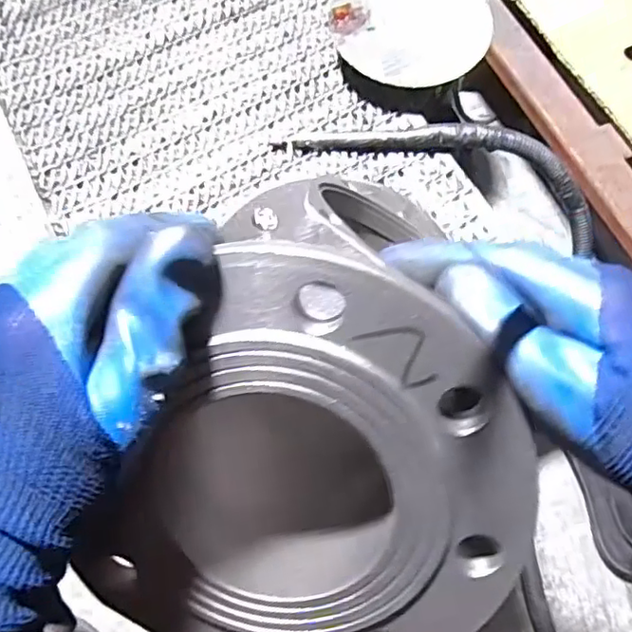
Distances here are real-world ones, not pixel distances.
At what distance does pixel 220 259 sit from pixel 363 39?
1.555 feet

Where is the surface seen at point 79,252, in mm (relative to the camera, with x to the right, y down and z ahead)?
(-87, -23, 219)

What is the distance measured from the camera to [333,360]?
0.23 m

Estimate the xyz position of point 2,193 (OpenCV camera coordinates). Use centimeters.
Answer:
(-43.7, -17.1, 83.3)

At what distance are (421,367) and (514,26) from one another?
2.189ft

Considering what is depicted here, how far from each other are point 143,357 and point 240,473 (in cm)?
15.7

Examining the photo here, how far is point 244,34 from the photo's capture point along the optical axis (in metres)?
0.67

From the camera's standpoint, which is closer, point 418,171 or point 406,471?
point 406,471

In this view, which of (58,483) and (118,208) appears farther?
(118,208)

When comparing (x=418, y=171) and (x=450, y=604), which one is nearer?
(x=450, y=604)

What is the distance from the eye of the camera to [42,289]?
0.21 m

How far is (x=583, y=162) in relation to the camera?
2.245 ft

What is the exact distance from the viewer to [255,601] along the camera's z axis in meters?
0.27

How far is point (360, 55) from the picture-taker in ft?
1.97

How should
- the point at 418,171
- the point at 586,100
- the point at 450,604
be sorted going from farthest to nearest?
the point at 586,100
the point at 418,171
the point at 450,604

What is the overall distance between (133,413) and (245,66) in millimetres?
545

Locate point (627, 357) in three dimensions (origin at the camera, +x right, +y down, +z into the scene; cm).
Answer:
(11.2, 1.5, 21.4)

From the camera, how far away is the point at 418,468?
0.24 meters

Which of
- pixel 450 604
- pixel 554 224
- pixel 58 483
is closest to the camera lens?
pixel 58 483

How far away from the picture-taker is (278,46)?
663mm

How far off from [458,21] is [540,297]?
49.3 cm

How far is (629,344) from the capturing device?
0.713 ft

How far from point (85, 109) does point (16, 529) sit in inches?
21.57
